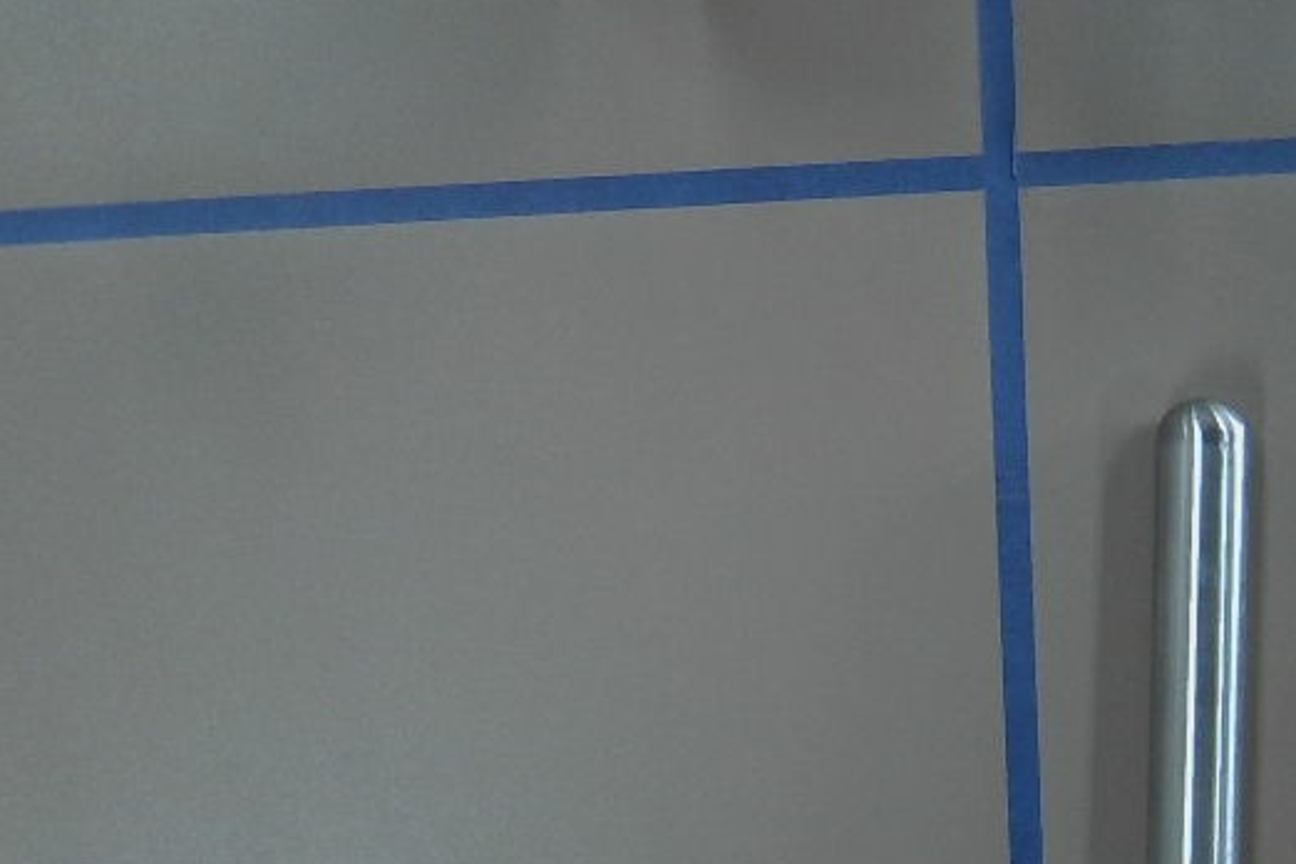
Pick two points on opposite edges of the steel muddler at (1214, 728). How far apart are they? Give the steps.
Physical size ≈ 2.9 cm
Endpoints: (1152, 726), (1248, 730)
Size in pixels = √((1248 − 1152)² + (730 − 726)²) = 96 px
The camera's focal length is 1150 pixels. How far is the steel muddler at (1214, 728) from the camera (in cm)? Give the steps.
Depth = focal length × physical size ÷ size in pixels = 1150 × 2.9 ÷ 96 = 34.7 cm
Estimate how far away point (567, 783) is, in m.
0.34
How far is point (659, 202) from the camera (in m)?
0.33
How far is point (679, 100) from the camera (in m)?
0.33
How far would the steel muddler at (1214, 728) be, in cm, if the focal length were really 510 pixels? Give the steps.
Depth = focal length × physical size ÷ size in pixels = 510 × 2.9 ÷ 96 = 15.4 cm
